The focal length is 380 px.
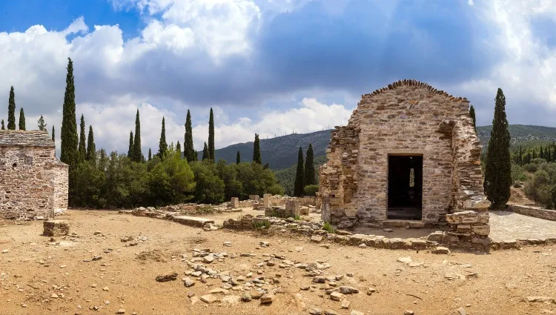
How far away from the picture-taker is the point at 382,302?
6910 millimetres

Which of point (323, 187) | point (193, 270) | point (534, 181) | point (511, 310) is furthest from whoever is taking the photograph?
point (534, 181)

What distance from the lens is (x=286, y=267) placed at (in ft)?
28.3

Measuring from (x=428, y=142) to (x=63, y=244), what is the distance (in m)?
12.1

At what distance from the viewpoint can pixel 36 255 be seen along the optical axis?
9812 mm

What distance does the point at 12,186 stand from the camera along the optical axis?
55.6 ft

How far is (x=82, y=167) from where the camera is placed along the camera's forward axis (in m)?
27.4

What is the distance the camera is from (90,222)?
55.6ft

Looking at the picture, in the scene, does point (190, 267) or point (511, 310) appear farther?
point (190, 267)

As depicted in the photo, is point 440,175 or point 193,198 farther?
point 193,198

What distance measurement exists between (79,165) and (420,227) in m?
24.8

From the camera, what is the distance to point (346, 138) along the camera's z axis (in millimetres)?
13688

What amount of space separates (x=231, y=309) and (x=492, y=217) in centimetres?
1562

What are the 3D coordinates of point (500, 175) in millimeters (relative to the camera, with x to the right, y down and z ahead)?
(15267, 1223, 26000)

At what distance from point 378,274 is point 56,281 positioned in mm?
6764

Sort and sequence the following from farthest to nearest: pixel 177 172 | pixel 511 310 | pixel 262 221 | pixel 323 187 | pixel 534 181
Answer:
1. pixel 534 181
2. pixel 177 172
3. pixel 323 187
4. pixel 262 221
5. pixel 511 310

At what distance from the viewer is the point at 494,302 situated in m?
6.64

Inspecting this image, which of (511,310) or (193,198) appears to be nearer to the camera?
(511,310)

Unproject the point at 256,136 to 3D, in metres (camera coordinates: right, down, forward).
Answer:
(-2.55, -2.51, 44.06)

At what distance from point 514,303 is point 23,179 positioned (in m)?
18.9

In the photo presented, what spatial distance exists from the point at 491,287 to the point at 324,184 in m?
8.71

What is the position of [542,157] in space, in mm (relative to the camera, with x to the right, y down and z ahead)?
(38441, 0, 55000)

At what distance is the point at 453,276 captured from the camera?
7.77 meters
